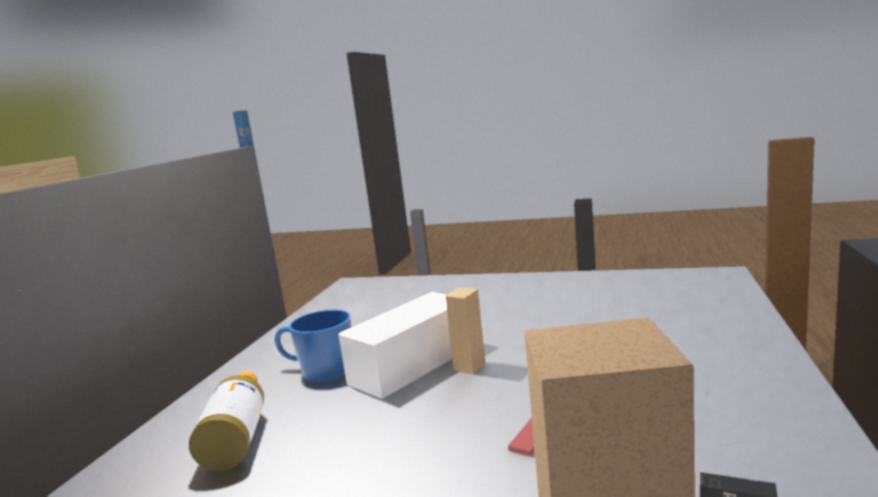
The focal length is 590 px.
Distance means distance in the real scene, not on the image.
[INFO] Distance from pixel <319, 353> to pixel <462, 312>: 22.2 cm
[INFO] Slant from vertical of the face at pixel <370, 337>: 89 degrees
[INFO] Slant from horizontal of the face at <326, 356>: 84 degrees
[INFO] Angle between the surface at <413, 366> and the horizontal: 90 degrees
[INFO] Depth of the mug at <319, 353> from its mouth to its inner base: 7.9 cm
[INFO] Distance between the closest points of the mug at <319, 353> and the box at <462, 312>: 15.5 cm
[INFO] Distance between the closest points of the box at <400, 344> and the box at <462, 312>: 2.3 cm
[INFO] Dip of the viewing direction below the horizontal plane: 14 degrees
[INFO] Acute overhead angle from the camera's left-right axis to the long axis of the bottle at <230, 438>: 83 degrees
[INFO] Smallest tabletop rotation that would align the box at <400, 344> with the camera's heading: 45 degrees
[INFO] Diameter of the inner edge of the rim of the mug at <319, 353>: 8.9 cm
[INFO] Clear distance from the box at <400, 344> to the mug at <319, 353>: 2.2 cm
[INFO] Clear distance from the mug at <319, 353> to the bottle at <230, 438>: 6.9 cm
